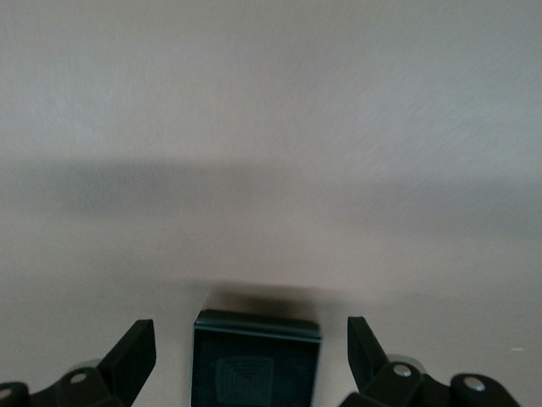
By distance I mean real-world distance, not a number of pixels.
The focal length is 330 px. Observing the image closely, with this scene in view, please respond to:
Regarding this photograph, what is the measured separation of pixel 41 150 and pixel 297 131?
145mm

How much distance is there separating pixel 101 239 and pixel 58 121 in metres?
0.07

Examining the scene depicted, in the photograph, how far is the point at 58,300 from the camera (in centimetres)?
19.7

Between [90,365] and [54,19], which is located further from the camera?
[90,365]

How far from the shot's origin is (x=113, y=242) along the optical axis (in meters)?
0.19

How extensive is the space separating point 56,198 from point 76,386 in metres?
0.12

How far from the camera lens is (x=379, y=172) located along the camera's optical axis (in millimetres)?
176

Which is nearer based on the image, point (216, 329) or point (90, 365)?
point (216, 329)

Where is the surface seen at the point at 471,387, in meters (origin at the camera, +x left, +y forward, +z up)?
(-0.057, 0.094, -0.052)

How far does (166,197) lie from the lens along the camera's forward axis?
18.4 centimetres

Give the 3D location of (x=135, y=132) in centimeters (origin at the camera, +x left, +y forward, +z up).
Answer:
(7.6, 17.9, 4.0)

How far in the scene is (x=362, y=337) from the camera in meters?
0.13

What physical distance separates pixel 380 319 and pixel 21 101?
0.778ft

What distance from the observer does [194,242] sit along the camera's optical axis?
187mm

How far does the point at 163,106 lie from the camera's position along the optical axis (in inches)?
6.94

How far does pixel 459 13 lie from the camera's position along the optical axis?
16.3 cm

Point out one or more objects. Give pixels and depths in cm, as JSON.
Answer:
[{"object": "black phone", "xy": [257, 360], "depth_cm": 18.1}]
